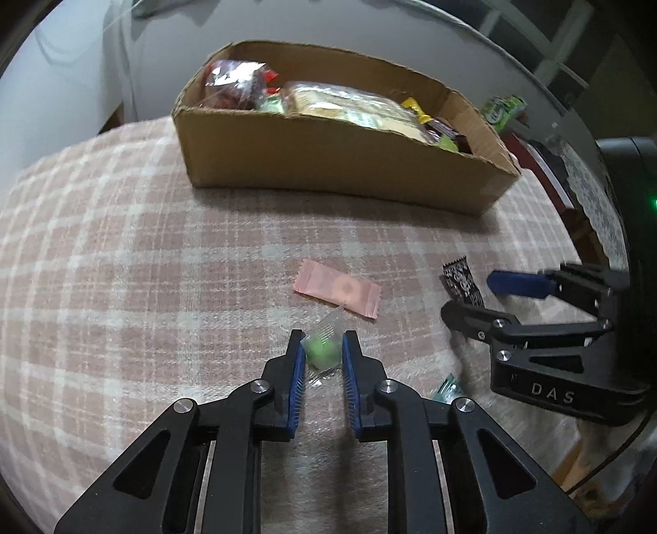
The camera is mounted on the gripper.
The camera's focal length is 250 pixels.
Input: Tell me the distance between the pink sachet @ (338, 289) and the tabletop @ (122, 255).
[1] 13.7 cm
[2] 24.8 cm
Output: 1
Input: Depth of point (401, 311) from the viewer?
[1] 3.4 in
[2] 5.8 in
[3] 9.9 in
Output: 2
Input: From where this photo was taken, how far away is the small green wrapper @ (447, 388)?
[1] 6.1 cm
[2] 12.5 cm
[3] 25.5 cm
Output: 2
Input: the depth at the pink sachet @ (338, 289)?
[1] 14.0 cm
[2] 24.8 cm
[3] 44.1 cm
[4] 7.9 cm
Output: 1
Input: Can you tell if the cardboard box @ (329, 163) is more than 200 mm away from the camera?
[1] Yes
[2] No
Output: 2
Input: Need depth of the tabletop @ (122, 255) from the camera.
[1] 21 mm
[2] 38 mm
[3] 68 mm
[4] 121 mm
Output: 4
